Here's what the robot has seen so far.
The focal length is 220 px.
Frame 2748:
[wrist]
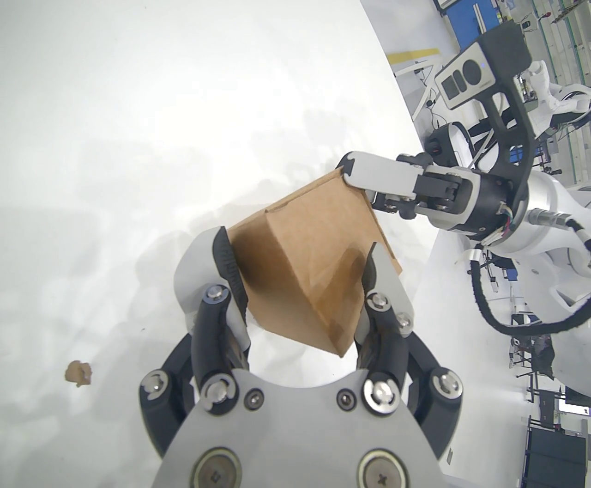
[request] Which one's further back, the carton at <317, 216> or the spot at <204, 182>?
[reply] spot at <204, 182>
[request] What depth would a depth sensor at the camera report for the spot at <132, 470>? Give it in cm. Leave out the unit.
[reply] 10.8
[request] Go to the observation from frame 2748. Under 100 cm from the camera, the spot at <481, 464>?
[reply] nope
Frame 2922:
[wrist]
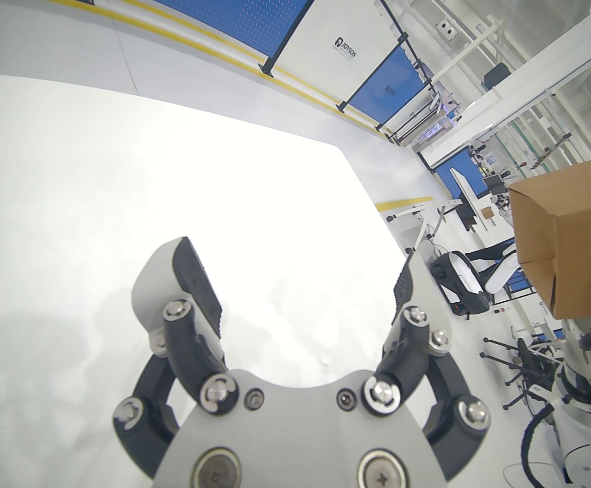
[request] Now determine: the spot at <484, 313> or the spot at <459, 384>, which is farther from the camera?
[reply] spot at <484, 313>
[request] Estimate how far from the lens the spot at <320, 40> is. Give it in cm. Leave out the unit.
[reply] 203.5
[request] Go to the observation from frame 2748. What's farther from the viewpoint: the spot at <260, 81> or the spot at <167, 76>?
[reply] spot at <260, 81>
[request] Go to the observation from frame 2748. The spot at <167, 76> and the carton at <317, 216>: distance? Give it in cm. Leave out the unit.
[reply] 14.9
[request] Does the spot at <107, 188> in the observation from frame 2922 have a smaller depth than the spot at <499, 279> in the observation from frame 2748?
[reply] yep
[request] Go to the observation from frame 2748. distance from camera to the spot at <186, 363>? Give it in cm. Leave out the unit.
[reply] 7.7
